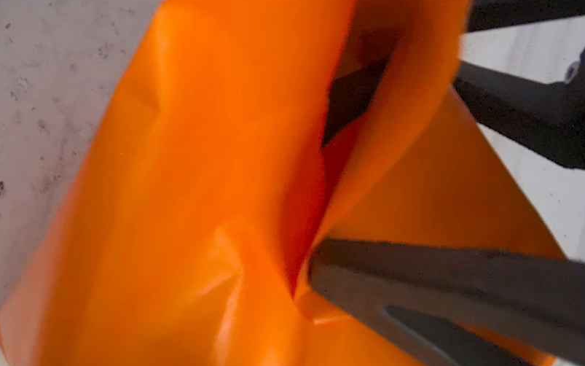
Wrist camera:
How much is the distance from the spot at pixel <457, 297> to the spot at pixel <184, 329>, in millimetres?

49 mm

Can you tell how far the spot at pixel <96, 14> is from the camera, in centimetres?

20.7 cm

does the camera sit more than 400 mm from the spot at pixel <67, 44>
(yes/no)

no

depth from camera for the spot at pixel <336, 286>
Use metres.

0.108 m

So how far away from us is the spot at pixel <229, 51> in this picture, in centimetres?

8.3 cm

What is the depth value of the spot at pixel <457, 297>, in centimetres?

9.5 cm

